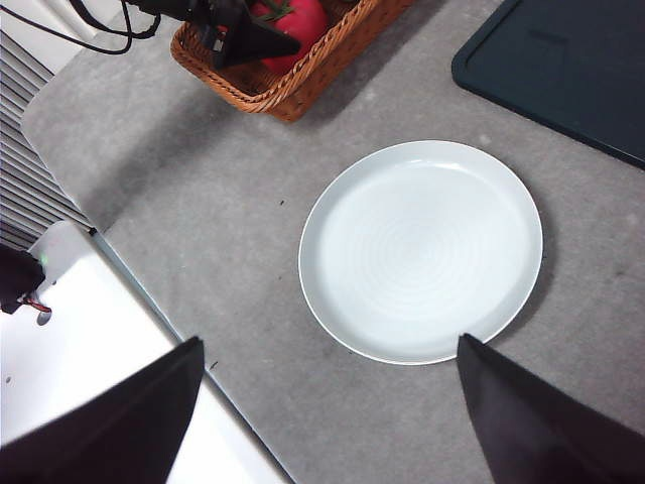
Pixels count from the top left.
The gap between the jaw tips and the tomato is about thirty-eight centimetres.
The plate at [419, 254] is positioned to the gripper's right.
